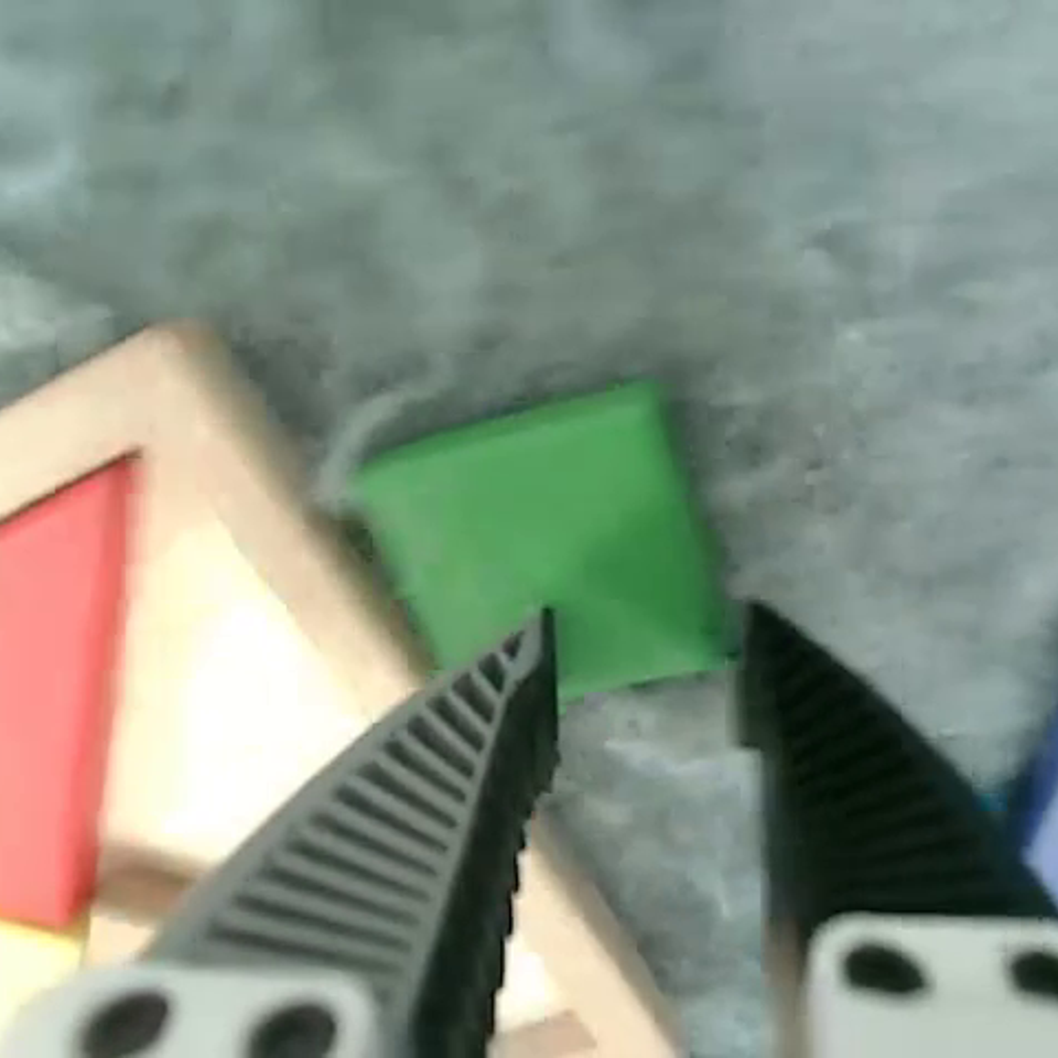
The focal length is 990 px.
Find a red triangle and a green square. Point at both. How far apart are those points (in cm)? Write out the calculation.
Red triangle: pixel (34, 583), depth ≈ 11.4 cm
Green square: pixel (558, 505), depth ≈ 11.1 cm
Gap across the image ≈ 6.0 cm
Depth gap = 11.4 - 11.1 = 0.3 cm
Straight-line distance = √(gap across the image² + depth gap²) = √(6.0² + 0.3²) = 6.0 cm
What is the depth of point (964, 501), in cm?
12.0
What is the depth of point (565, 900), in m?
0.133
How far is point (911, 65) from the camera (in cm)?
10.1
